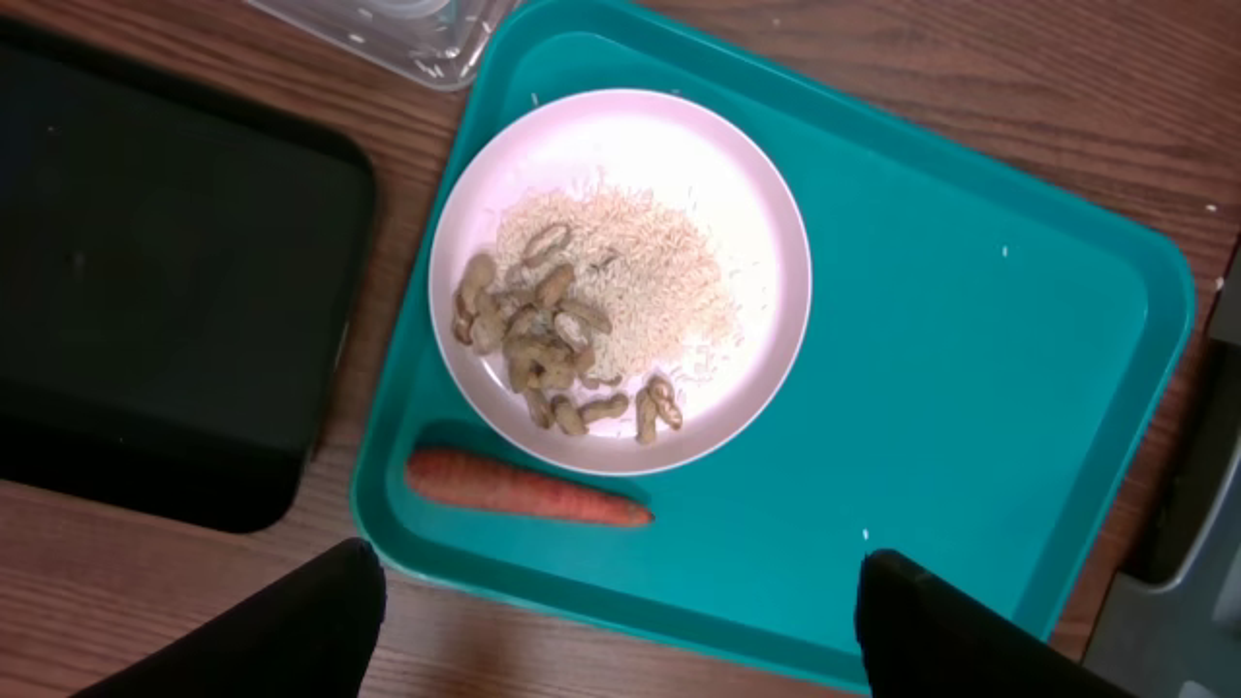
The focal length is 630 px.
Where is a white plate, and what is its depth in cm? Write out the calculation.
Position in the image: (631, 138)
Endpoints: (619, 90), (619, 474)
Apparent size = 474 - 90 = 384 px
Actual size ≈ 18.8 cm
Depth = focal length * actual size / apparent size = 630 * 18.8 / 384 = 30.8 cm
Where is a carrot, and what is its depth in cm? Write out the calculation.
Position in the image: (458, 477)
Endpoints: (408, 468), (652, 517)
Apparent size = sqrt((652 - 408)^2 + (517 - 468)^2) = 249 px
Actual size ≈ 12.6 cm
Depth = focal length * actual size / apparent size = 630 * 12.6 / 249 = 31.9 cm
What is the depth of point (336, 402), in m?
0.317
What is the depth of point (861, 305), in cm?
34.1
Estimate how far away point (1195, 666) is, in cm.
34.6
